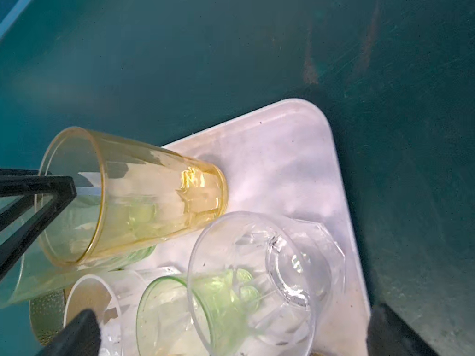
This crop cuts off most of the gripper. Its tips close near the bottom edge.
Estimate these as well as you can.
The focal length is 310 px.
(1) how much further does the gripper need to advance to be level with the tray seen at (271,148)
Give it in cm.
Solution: 18.1 cm
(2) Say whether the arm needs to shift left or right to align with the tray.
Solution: right
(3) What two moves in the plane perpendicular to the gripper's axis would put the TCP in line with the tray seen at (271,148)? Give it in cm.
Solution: 4.3 cm right; 3.7 cm down
